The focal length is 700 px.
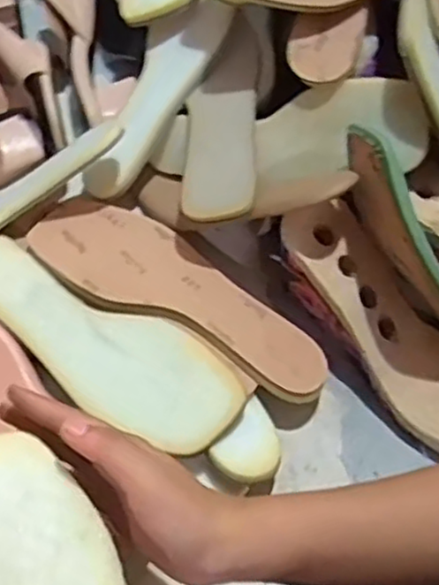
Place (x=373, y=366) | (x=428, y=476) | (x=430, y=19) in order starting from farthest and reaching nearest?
(x=373, y=366), (x=430, y=19), (x=428, y=476)

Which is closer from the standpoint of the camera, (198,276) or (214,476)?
(214,476)

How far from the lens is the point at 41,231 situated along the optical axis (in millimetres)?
546

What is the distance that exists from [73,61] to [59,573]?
0.436 m

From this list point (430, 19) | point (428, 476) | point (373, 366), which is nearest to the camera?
point (428, 476)

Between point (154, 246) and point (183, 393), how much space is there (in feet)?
0.411

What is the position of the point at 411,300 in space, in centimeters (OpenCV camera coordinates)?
(14.8, 0.5, 54.9)

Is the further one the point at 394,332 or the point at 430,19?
the point at 394,332

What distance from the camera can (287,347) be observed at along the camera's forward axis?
20.72 inches

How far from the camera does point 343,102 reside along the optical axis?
1.691ft

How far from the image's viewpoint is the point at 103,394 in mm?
493

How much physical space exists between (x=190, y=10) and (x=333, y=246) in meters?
0.241

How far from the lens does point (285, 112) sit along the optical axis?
0.537 metres

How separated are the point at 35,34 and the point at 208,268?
1.081ft

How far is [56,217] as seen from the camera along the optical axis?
1.829 ft

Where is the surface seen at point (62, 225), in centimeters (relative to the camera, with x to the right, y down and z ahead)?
(-12.5, -5.3, 55.1)

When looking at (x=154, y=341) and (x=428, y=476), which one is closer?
(x=428, y=476)

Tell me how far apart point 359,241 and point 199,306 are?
0.131 meters

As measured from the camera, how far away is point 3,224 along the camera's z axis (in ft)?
1.789

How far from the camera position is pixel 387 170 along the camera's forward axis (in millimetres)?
457

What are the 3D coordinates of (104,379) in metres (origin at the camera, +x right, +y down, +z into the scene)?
(-0.080, 0.059, 0.496)

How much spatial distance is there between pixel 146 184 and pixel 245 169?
115 mm

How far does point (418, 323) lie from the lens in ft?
1.799
